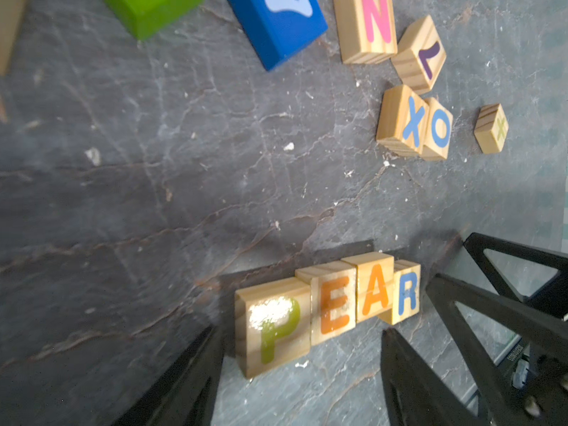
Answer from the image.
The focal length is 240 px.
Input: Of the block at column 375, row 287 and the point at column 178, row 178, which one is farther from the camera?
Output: the block at column 375, row 287
